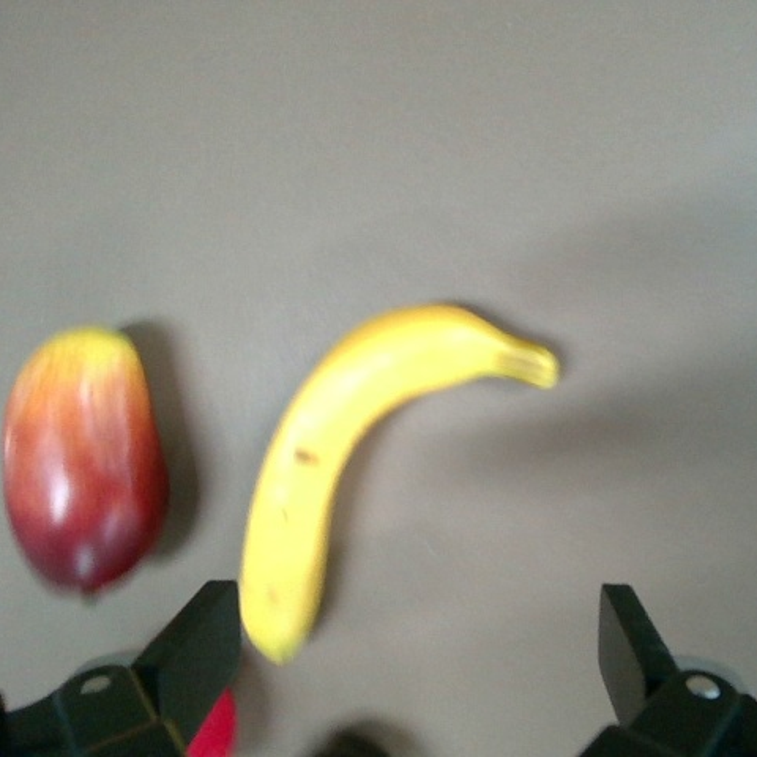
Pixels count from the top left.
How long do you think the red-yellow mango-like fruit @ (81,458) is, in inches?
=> 4.4 inches
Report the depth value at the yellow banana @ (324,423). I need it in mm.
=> 252 millimetres
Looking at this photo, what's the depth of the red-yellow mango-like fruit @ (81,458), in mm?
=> 254 millimetres
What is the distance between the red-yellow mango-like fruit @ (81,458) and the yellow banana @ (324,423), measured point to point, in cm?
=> 10.4 centimetres
